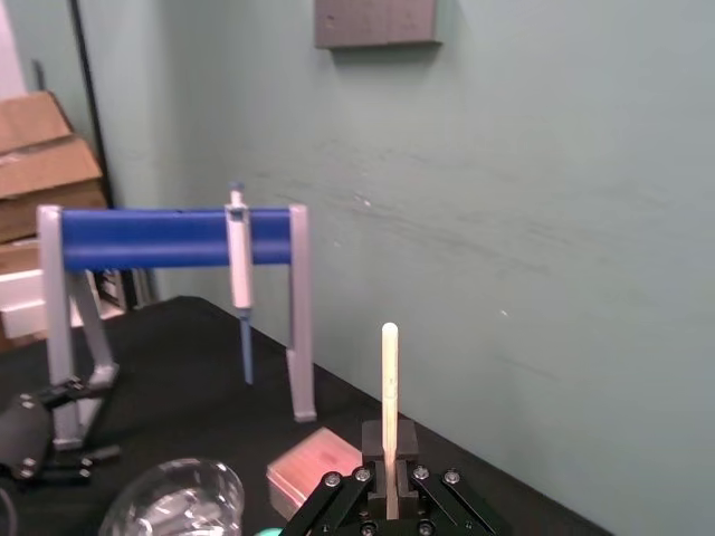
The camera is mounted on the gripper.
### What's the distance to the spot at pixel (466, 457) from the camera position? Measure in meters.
Depth: 0.540 meters.

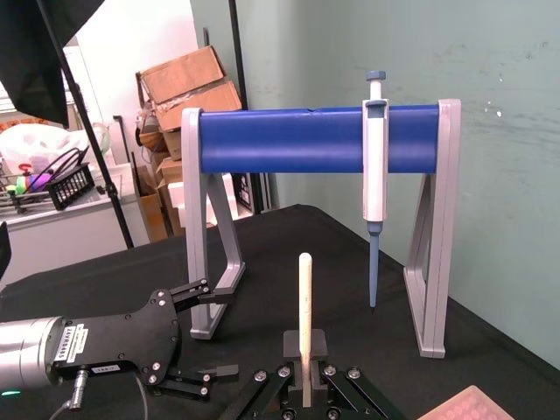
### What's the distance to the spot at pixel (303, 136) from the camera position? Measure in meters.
Depth: 0.372 meters.

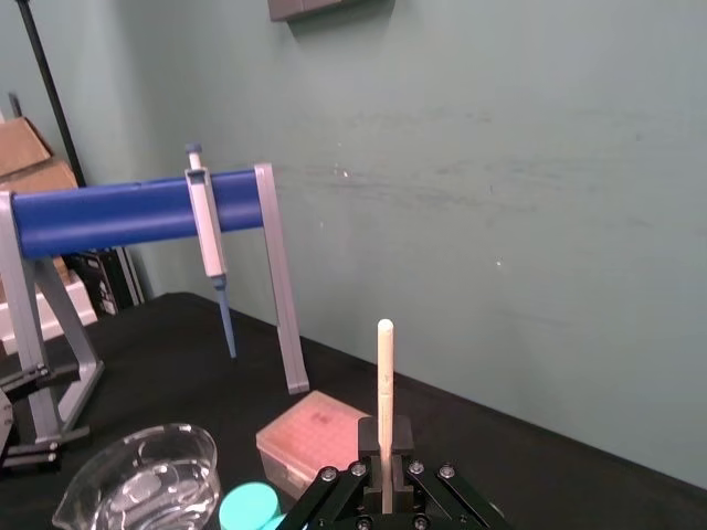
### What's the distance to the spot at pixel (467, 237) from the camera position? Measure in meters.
Depth: 0.749 meters.

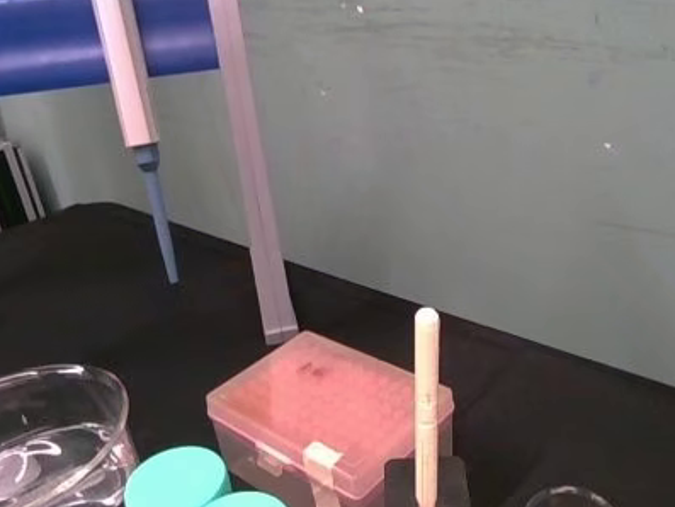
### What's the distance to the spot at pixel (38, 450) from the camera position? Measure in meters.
Depth: 0.293 meters.

